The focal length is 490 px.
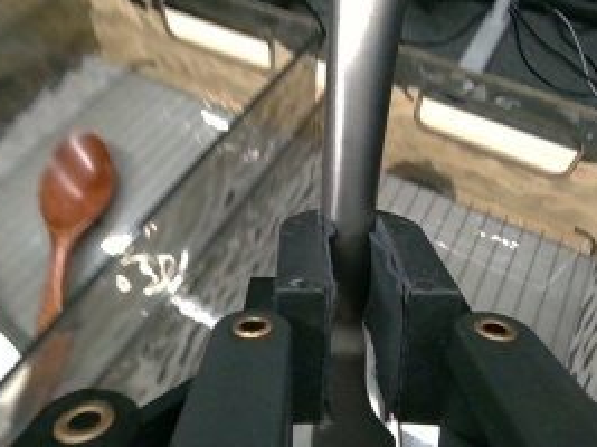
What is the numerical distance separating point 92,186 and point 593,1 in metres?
1.78

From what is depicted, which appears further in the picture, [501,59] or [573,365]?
[501,59]

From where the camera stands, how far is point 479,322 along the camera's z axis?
69 mm

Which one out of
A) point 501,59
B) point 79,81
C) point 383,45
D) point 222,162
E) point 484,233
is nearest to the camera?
point 383,45

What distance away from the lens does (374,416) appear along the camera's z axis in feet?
0.29

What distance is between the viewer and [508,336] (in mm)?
67

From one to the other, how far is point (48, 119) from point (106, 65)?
6.0cm

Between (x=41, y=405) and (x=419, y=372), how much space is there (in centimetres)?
15.6

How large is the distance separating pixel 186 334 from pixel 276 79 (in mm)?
125

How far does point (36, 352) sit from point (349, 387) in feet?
0.39

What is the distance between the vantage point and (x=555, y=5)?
150.9 centimetres

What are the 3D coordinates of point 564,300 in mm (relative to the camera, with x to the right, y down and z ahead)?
(136, 40, 250)

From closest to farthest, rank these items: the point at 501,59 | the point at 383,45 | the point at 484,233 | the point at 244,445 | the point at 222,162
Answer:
the point at 244,445 → the point at 383,45 → the point at 222,162 → the point at 484,233 → the point at 501,59

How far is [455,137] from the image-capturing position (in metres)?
0.26

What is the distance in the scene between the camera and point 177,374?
20.8 centimetres

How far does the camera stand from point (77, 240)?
0.27 metres

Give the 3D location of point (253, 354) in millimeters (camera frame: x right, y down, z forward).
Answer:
(-6, 17, 62)

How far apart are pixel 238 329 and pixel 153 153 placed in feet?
0.85

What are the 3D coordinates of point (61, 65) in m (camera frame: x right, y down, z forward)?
(-0.161, -0.107, 0.326)

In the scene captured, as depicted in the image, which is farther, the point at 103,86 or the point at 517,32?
the point at 517,32

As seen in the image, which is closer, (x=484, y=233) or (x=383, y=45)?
(x=383, y=45)

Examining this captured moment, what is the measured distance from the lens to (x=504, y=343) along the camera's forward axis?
6.5cm

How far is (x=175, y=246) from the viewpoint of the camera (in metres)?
0.21
